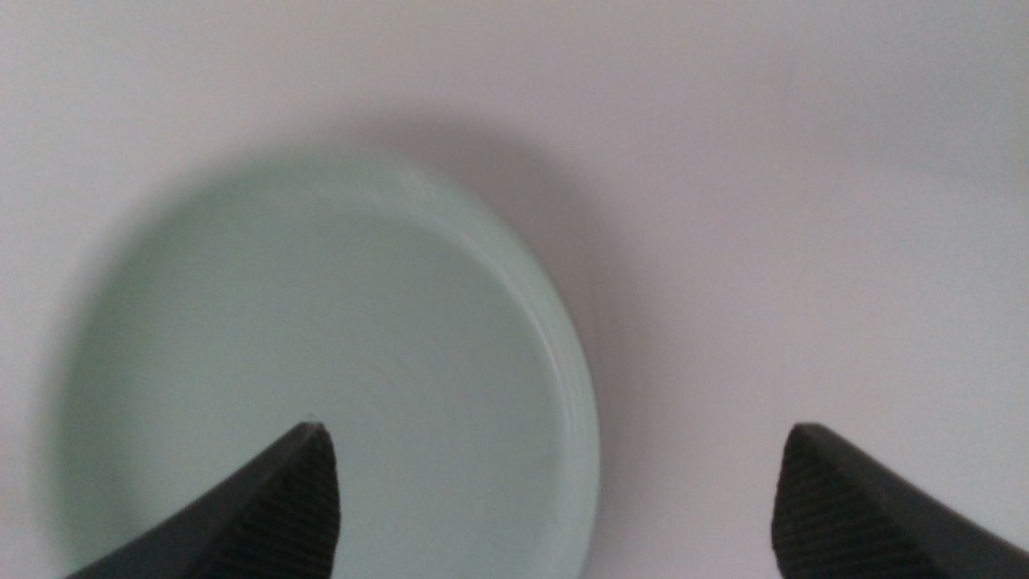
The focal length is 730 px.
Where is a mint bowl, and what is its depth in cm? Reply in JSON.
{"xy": [323, 370], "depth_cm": 25.5}
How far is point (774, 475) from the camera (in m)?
0.23
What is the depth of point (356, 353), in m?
0.25
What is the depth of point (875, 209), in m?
0.24
